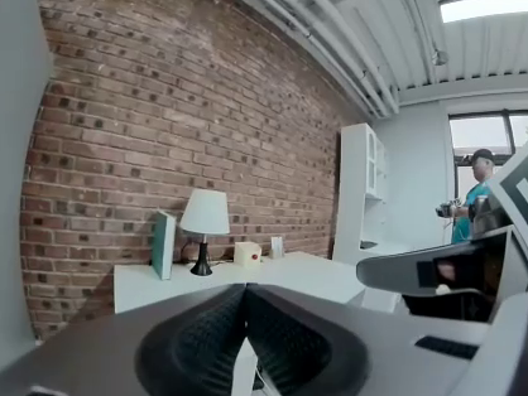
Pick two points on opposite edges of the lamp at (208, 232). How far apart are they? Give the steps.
Real span ≈ 14.8 cm
Edge pixels: (191, 232), (229, 232)
Span in pixels = 229 - 191 = 38 px
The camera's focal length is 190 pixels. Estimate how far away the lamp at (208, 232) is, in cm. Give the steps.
Depth = focal length × real span / span in pixels = 190 × 14.8 / 38 = 74.0 cm
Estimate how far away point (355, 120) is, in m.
2.11
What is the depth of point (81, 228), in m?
0.60
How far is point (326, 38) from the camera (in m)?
1.24
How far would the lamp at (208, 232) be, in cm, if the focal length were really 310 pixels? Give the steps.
Depth = focal length × real span / span in pixels = 310 × 14.8 / 38 = 120.7 cm
